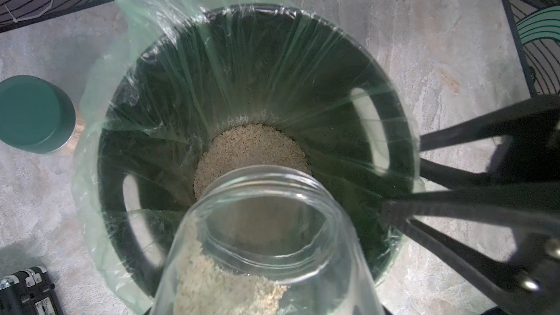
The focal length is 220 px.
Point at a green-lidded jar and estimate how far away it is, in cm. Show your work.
Position in the image: (30, 108)
Endpoints: (19, 148), (42, 79)
Apparent size = √((42 - 19)² + (148 - 79)²) = 73 px
Physical size ≈ 8.1 cm
Depth = focal length × physical size / apparent size = 220 × 8.1 / 73 = 24.4 cm
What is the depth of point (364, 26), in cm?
40.1
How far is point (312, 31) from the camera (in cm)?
15.4
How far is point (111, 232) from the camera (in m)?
0.15
